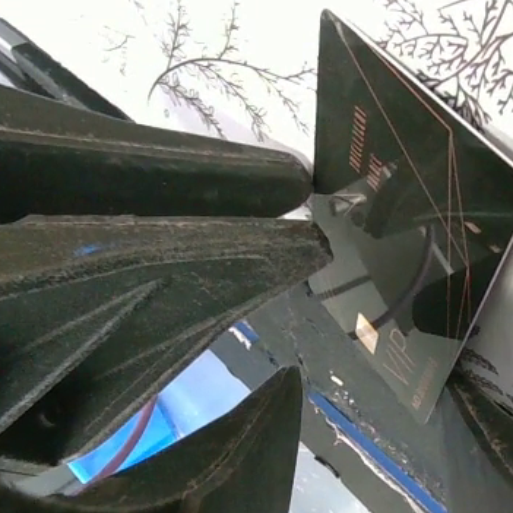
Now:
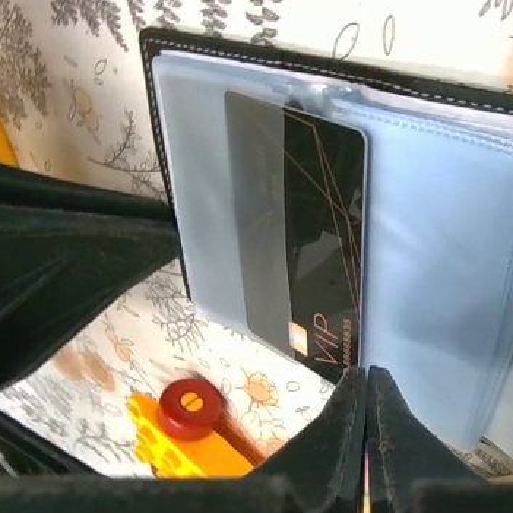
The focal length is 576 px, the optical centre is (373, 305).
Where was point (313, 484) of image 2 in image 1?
on the gripper
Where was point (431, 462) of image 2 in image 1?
on the gripper
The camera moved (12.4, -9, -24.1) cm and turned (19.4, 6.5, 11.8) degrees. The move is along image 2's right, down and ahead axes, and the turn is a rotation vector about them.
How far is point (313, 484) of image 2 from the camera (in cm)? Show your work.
Match in image 1: it moves with the camera, so can't triangulate
Estimated depth ~ 7.6 cm
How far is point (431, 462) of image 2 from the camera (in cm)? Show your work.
Match in image 1: it moves with the camera, so can't triangulate
Estimated depth ~ 8.6 cm
